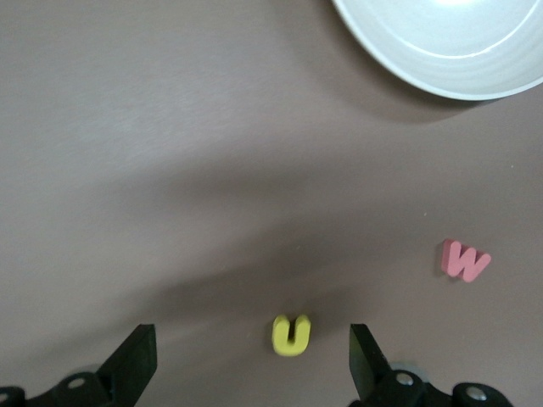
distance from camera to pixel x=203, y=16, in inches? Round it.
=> about 7 inches
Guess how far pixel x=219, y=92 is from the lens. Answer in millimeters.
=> about 188 millimeters
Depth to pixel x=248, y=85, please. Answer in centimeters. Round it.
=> about 19 centimeters
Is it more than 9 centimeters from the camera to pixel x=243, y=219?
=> yes
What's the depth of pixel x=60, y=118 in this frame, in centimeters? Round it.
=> about 18 centimeters
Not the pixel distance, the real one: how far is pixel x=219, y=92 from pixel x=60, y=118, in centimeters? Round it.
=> about 9 centimeters
